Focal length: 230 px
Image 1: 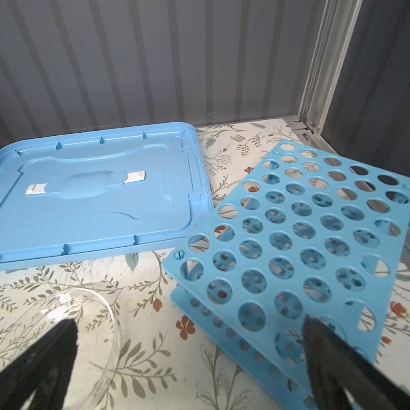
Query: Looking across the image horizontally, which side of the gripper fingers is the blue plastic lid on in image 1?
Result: left
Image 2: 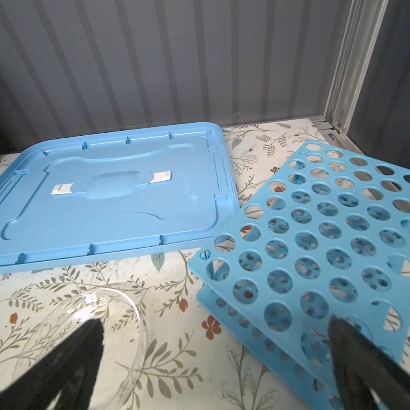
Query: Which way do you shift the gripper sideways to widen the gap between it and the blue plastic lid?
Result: right
